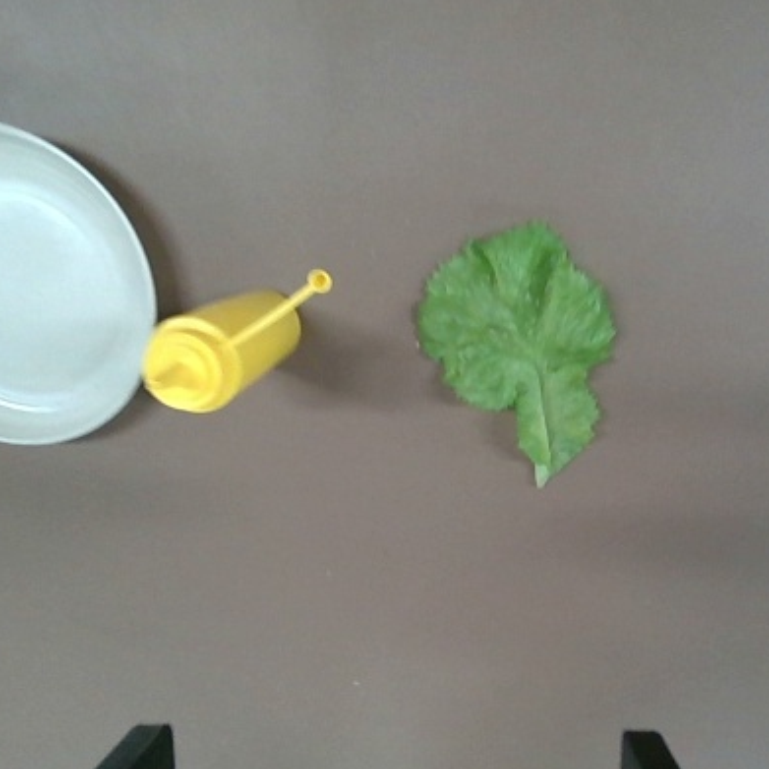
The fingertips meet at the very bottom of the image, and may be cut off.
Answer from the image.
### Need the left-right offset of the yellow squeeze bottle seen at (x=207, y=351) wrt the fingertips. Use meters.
I'd say 0.104 m to the left.

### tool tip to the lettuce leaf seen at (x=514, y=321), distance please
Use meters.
Close to 0.358 m.

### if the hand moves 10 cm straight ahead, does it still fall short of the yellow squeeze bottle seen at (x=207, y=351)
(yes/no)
Yes.

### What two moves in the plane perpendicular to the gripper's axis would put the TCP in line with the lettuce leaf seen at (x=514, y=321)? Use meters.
Go 0.051 m to the right and 0.117 m up.

